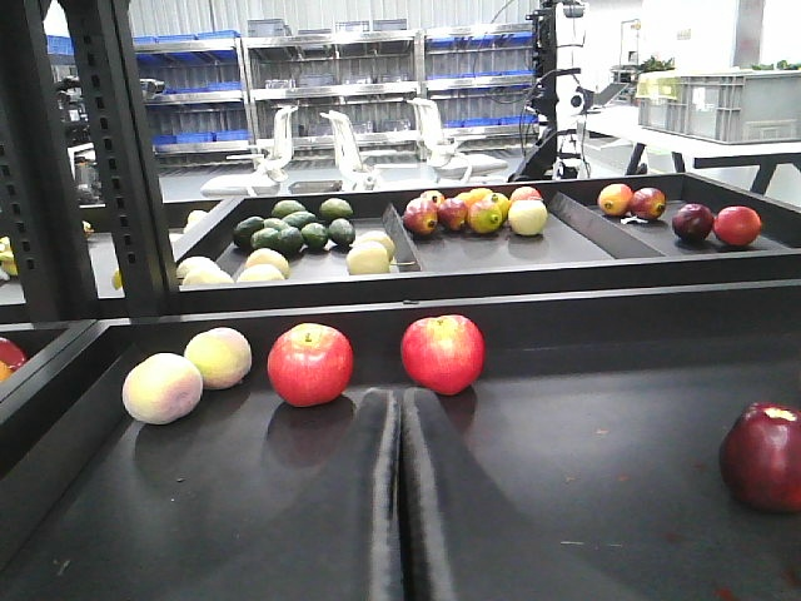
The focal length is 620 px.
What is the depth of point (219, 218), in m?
1.360
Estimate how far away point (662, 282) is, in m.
0.928
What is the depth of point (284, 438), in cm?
65.8
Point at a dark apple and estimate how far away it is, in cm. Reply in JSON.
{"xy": [766, 457], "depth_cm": 48.5}
